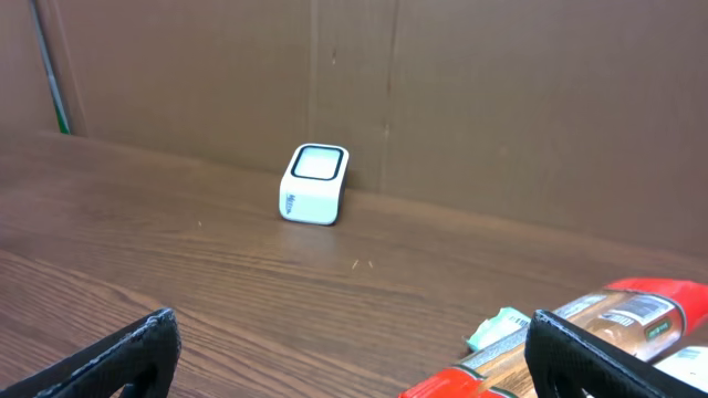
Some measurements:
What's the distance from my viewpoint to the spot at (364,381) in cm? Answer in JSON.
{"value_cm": 30}
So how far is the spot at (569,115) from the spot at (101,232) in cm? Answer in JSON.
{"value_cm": 68}
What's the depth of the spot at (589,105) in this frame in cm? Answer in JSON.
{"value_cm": 50}
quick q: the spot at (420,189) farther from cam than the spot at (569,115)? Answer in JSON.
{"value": true}
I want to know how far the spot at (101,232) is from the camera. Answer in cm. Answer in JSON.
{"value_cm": 49}
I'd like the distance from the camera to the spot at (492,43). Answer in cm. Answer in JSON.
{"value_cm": 52}
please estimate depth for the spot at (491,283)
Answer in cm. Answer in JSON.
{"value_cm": 43}
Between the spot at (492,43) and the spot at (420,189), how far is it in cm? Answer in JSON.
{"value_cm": 25}
